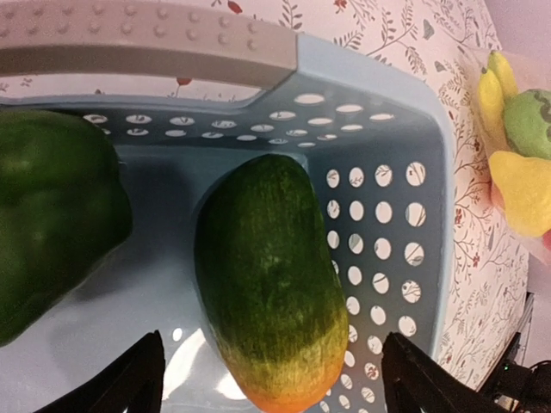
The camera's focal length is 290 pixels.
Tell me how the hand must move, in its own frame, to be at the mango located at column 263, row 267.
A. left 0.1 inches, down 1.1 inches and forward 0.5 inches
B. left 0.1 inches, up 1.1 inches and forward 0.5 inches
B. left 0.1 inches, up 1.1 inches and forward 0.5 inches
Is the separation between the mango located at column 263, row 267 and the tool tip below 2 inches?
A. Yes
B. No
A. Yes
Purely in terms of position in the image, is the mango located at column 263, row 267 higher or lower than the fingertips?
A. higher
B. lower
A. higher
